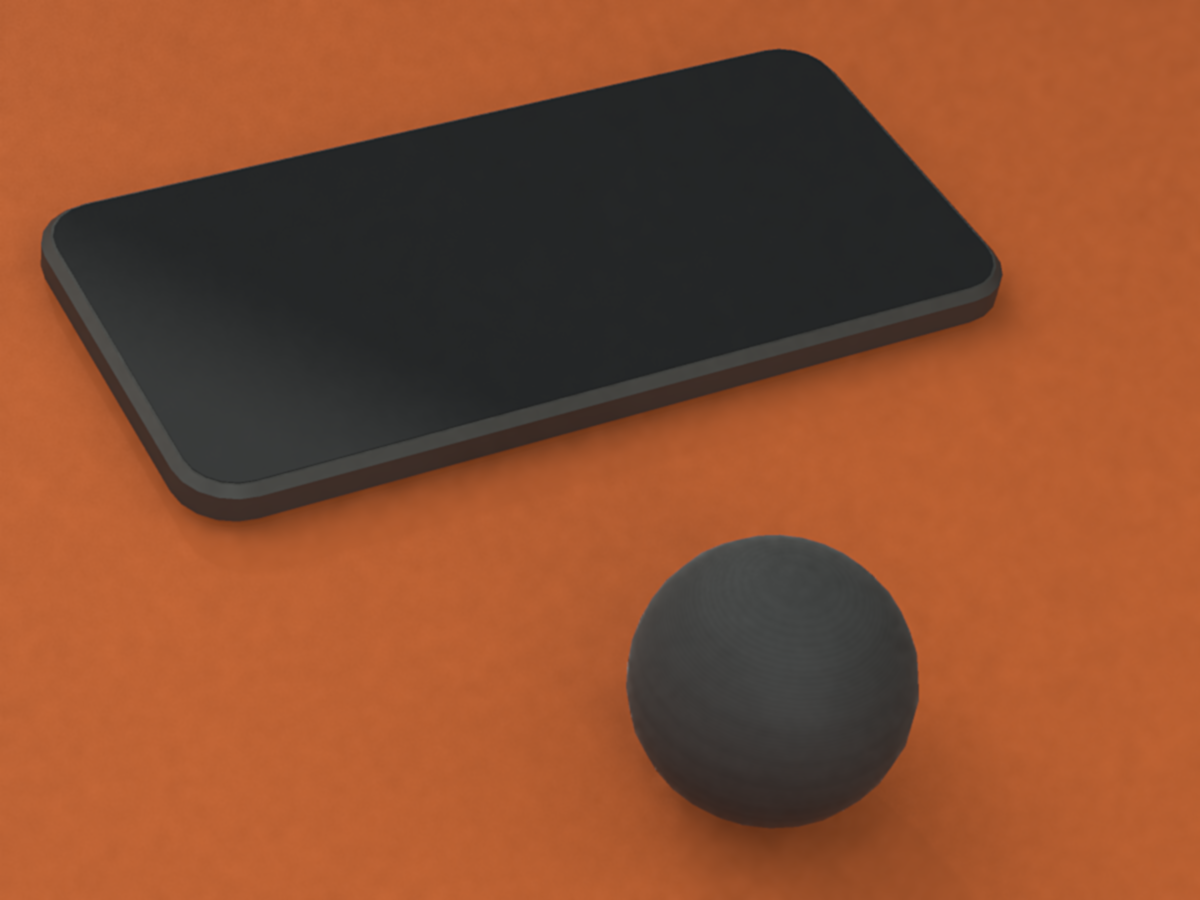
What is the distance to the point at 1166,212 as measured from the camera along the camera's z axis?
597 millimetres

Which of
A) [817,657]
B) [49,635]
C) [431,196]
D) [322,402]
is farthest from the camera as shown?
[431,196]

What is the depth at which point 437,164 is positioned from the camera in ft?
1.860

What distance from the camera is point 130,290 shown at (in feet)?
1.748

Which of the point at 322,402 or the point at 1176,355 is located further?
the point at 1176,355

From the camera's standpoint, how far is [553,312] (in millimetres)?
542

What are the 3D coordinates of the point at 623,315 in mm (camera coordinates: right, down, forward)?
(4, -23, 544)

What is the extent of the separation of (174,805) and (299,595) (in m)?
0.047

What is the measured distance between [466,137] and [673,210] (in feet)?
0.132

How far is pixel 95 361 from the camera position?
0.528 metres

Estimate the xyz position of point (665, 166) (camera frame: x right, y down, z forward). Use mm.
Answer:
(12, -51, 575)

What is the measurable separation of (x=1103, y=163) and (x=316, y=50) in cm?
15.0

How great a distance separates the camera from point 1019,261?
0.581 metres

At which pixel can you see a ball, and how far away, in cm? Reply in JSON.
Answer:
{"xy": [772, 681], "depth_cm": 44.7}

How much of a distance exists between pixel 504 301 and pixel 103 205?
0.071 meters

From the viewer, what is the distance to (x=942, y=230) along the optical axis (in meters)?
0.571

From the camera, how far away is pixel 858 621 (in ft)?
1.484

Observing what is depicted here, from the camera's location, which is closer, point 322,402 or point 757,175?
point 322,402
